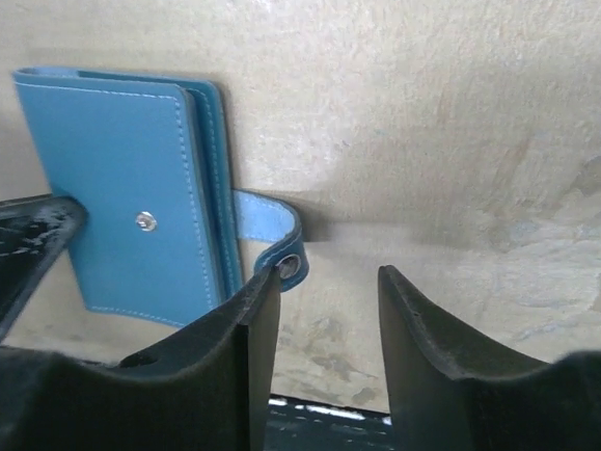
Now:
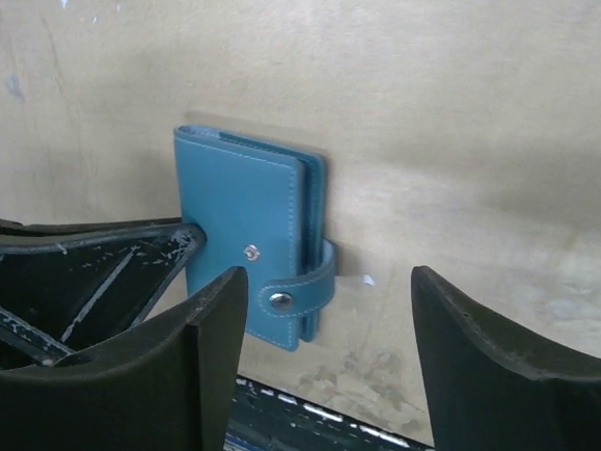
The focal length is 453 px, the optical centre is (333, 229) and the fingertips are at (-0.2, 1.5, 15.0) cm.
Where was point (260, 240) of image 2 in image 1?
[154, 204]
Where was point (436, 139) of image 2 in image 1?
[349, 41]
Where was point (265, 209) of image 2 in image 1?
[153, 161]
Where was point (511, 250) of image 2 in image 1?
[454, 171]
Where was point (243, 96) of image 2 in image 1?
[96, 17]
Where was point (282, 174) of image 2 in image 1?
[166, 108]
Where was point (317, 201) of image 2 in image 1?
[217, 142]
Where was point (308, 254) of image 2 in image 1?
[218, 212]
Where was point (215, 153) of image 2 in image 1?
[75, 96]
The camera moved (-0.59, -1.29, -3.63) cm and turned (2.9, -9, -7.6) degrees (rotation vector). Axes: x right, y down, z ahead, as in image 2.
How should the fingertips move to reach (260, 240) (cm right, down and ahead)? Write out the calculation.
Same point in image 1: (154, 204)
Lens distortion: small
Without the rotation = (154, 204) rotated by (-2.9, 9, 7.6) degrees = (235, 210)
Parallax in y = 210 - 240 = -30 px
Pixels from centre = 210 - 229 = -19 px
Depth = (focal length * move down - pixels from centre * move ahead) / parallax = (453 * (-1.29) - (-19) * (-3.63)) / (-30) = (-584.37 - 68.97) / (-30) = -653.34 / (-30) = 21.8 cm
Right of the camera = (x - centre x) * depth / focal length = (260 - 333) * 21.8 / 453 = -3.5 cm
Down from the camera = (y - centre y) * depth / focal length = (240 - 229) * 21.8 / 453 = 0.5 cm
From the fingertips = (right, down, depth) - fingertips = (-3.5, 0.5, 21.8) - (-0.2, 1.5, 15.0) = (-3.3, -1.0, 6.8) cm
If I closed now, would that point be between the fingertips? no
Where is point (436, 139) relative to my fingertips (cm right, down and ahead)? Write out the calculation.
Same point in image 1: (349, 41)
Lens distortion: small
Without the rotation = (349, 41) rotated by (-2.9, 9, 7.6) degrees = (444, 72)
Parallax in y = 72 - 139 = -67 px
Pixels from centre = 72 - 229 = -157 px
Depth = (focal length * move down - pixels from centre * move ahead) / parallax = (453 * (-1.29) - (-157) * (-3.63)) / (-67) = (-584.37 - 569.91) / (-67) = -1154.28 / (-67) = 17.2 cm
Right of the camera = (x - centre x) * depth / focal length = (436 - 333) * 17.2 / 453 = 3.9 cm
Down from the camera = (y - centre y) * depth / focal length = (139 - 229) * 17.2 / 453 = -3.4 cm
From the fingertips = (right, down, depth) - fingertips = (3.9, -3.4, 17.2) - (-0.2, 1.5, 15.0) = (4.1, -4.9, 2.2) cm
If I closed now, would that point be between the fingertips? no
